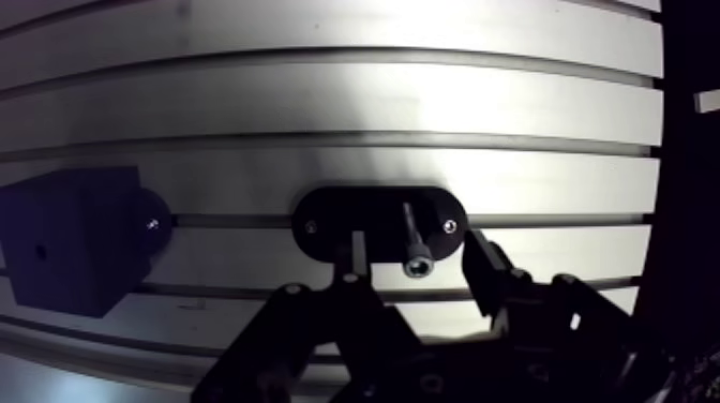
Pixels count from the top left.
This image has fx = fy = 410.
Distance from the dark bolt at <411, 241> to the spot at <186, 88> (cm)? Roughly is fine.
Approx. 16 centimetres.
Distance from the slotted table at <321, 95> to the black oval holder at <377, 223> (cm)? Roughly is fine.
Approx. 8 centimetres.
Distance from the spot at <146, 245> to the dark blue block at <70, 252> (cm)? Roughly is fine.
Approx. 6 centimetres.
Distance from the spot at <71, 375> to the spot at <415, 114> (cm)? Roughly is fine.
Approx. 34 centimetres.
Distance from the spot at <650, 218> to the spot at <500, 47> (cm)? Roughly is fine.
Approx. 18 centimetres.
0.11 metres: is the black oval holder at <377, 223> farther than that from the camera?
Yes.
